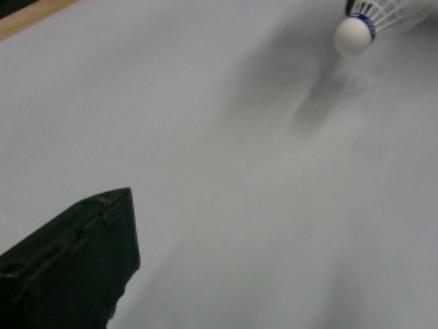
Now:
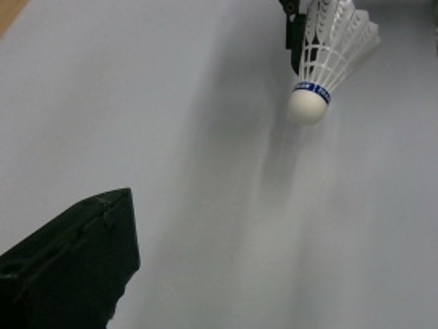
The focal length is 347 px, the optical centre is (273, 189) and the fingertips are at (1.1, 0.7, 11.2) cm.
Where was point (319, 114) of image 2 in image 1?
[364, 45]
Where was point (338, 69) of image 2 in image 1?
[387, 10]
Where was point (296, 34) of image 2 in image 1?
out of view
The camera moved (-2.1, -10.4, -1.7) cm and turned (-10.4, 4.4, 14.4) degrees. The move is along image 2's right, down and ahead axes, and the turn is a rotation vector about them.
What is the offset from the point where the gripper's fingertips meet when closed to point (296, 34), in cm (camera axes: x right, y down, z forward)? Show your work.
Match in image 1: out of view, so can't triangulate
Depth by eye ~ 23.9 cm
Right of the camera = (x - centre x) * depth / focal length = (296 - 273) * 23.9 / 347 = 1.6 cm
Down from the camera = (y - centre y) * depth / focal length = (34 - 189) * 23.9 / 347 = -10.7 cm
From the fingertips = (right, down, depth) - fingertips = (1.6, -10.7, 23.9) - (1.1, 0.7, 11.2) = (0.5, -11.4, 12.7) cm
Between the fingers? no
